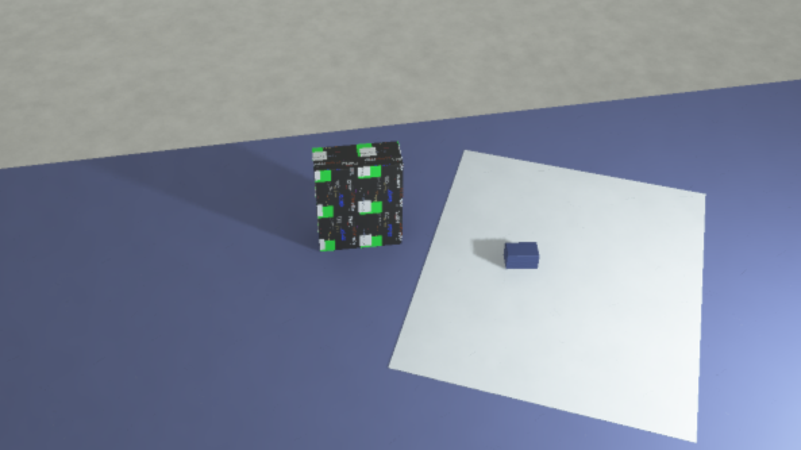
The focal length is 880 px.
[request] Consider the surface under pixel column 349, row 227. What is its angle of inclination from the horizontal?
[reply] 90 deg
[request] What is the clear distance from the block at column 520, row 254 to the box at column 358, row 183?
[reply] 13 cm
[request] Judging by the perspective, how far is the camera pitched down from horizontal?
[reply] 45 deg
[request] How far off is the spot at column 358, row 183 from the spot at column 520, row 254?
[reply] 22 cm
